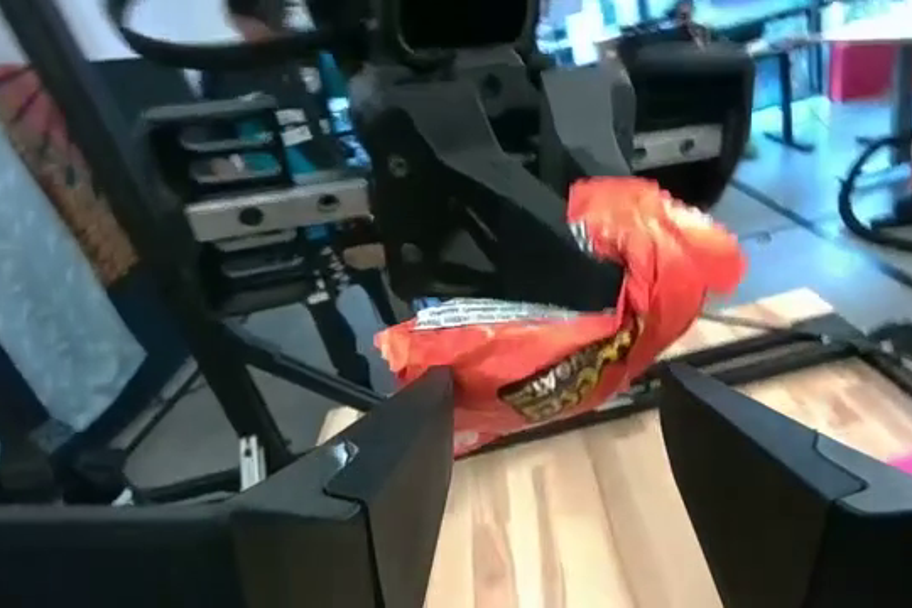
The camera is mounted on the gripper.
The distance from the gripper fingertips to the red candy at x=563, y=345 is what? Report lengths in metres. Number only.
0.01
